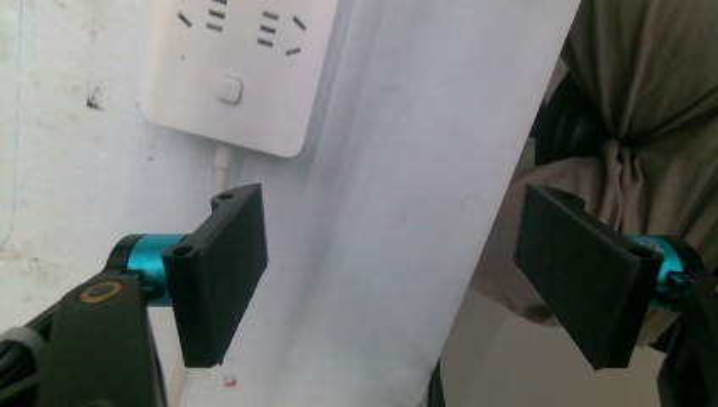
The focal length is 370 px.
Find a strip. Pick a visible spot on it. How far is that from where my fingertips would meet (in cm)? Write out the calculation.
Where the fingertips would meet: pixel (392, 224), depth ≈ 11.2 cm
Strip: pixel (241, 68), depth ≈ 18.3 cm
Forward = object depth - fingertip depth = 18.3 - 11.2 = 7.1 cm
Right of the fingertips ≈ -6.9 cm
Down from the fingertips ≈ -7.4 cm
Straight-line distance = sqrt(forward^2 + right^2 + down^2) = sqrt(7.1^2 + (-6.9)^2 + (-7.4)^2) = 12.4 cm
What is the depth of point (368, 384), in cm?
27.1
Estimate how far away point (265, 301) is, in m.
0.250
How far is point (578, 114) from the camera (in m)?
0.467
